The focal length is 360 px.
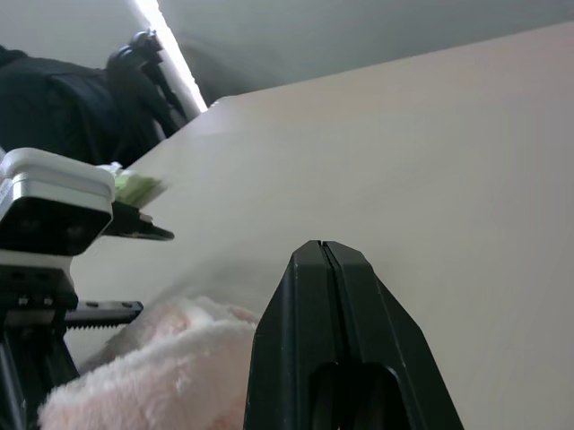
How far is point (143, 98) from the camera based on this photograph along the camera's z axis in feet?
2.818

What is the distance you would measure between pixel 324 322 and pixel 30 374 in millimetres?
153

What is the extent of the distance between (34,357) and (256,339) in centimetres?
15.0

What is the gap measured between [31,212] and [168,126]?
820mm

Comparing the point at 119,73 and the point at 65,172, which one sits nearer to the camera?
the point at 65,172

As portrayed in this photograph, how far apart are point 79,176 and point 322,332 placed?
0.494 feet

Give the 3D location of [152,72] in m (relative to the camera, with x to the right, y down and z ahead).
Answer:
(-0.329, -0.365, 0.882)

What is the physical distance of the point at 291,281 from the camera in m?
0.071

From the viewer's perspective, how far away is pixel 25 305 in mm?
168

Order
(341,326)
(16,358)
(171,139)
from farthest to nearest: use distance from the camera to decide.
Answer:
1. (171,139)
2. (16,358)
3. (341,326)

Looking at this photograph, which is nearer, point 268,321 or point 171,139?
point 268,321

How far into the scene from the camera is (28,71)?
0.817 meters

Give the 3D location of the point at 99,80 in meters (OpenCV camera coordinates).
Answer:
(-0.477, -0.354, 0.903)

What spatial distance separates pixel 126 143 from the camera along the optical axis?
89.4 cm

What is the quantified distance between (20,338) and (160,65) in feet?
2.968

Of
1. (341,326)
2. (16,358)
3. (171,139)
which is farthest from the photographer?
(171,139)

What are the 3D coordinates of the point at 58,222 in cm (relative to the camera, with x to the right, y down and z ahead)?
(-10.5, 0.3, 16.3)

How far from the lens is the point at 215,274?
30.8 centimetres

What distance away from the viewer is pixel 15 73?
0.807 meters

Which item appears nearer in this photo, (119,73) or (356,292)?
(356,292)

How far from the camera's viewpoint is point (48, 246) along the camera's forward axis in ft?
0.571

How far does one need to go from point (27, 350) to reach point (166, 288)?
15.9 centimetres

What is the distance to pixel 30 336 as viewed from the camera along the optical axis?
16.7 centimetres
